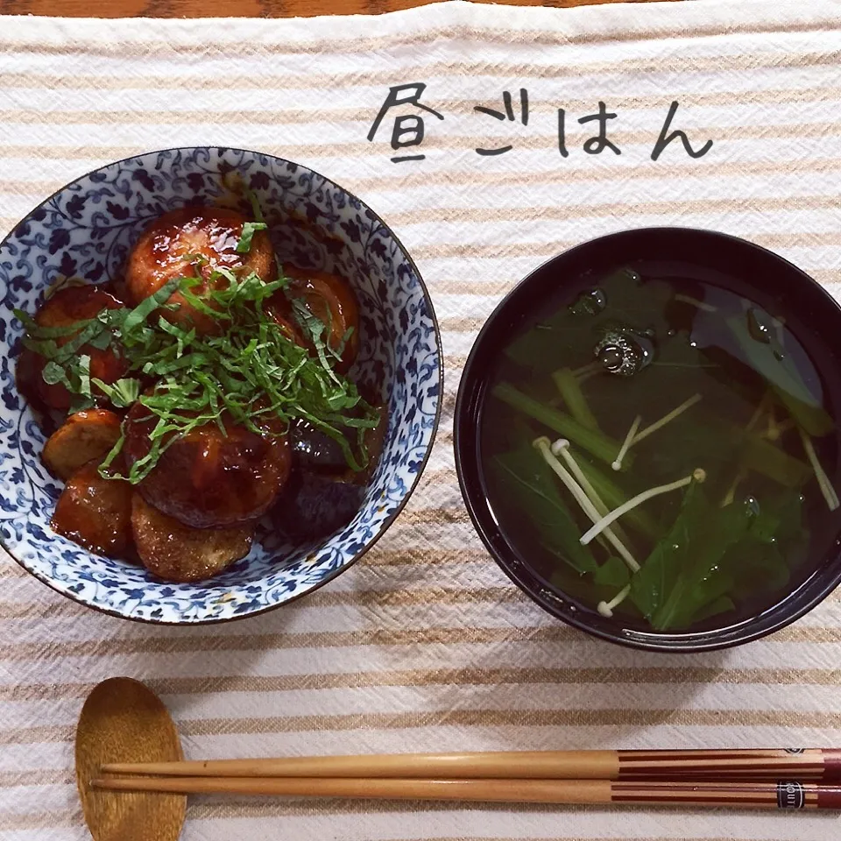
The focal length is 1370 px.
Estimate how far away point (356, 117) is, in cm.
48.1
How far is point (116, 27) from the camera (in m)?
0.49
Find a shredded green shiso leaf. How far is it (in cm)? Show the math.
Location: (209, 364)
Endpoints: (25, 343), (375, 409)
Apparent size = √((375 − 25)² + (409 − 343)²) = 356 px
Actual size ≈ 10.3 cm
Depth = focal length × actual size ÷ apparent size = 1370 × 10.3 ÷ 356 = 39.6 cm
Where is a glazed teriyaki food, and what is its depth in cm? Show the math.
Location: (200, 399)
Endpoints: (142, 561), (257, 209)
Apparent size = √((257 − 142)² + (561 − 209)²) = 370 px
Actual size ≈ 10.8 cm
Depth = focal length × actual size ÷ apparent size = 1370 × 10.8 ÷ 370 = 40.0 cm
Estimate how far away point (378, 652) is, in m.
0.45
